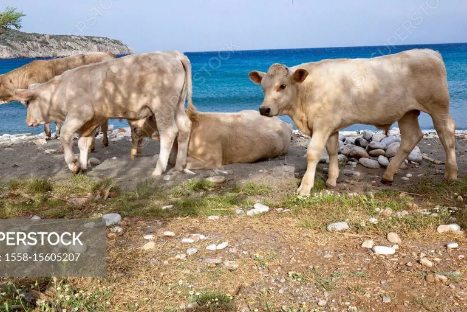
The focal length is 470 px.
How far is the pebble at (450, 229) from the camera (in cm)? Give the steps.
Edge pixels: (436, 228), (460, 228)
Physical size ~ 25.4 cm
Size in pixels = 460 - 436 = 24 px
Depth = focal length * physical size / size in pixels = 470 * 25.4 / 24 = 497.4 cm
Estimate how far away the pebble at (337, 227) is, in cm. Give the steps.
Edge pixels: (326, 227), (349, 226)
Physical size ~ 24.6 cm
Size in pixels = sqrt((349 - 326)**2 + (227 - 226)**2) = 23 px
Depth = focal length * physical size / size in pixels = 470 * 24.6 / 23 = 502.7 cm
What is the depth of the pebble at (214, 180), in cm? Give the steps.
Edge pixels: (205, 179), (225, 180)
Physical size ~ 31.8 cm
Size in pixels = sqrt((225 - 205)**2 + (180 - 179)**2) = 20 px
Depth = focal length * physical size / size in pixels = 470 * 31.8 / 20 = 747.3 cm
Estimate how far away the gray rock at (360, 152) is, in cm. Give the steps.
Edge pixels: (349, 151), (369, 155)
Physical size ~ 37.4 cm
Size in pixels = sqrt((369 - 349)**2 + (155 - 151)**2) = 20 px
Depth = focal length * physical size / size in pixels = 470 * 37.4 / 20 = 878.9 cm
